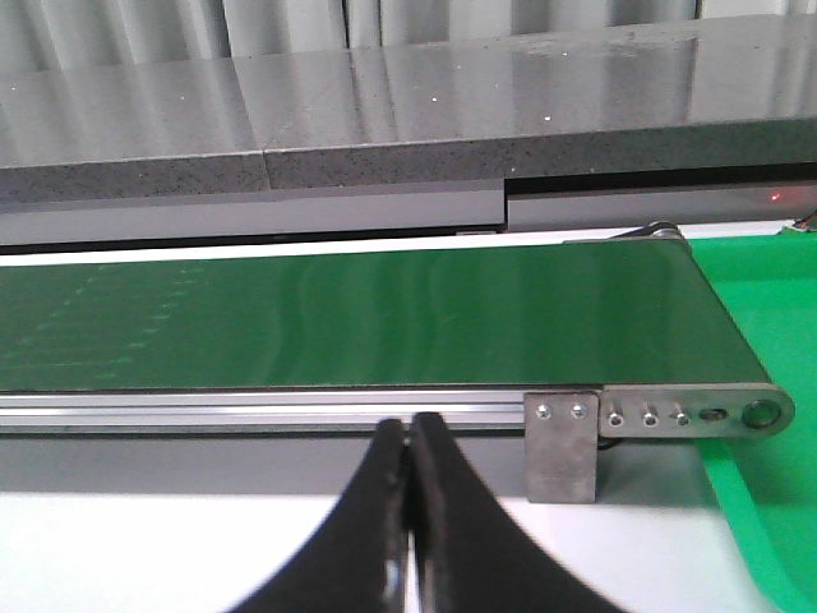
Does the green tray at x=766, y=321 lie on the left-hand or right-hand side of the gripper? Tell me briefly.
Easy: right.
Give the along-axis distance from the fingertip plane to the green tray at x=766, y=321. No need to be exact. Tell me briefly.
The green tray at x=766, y=321: 0.29 m.
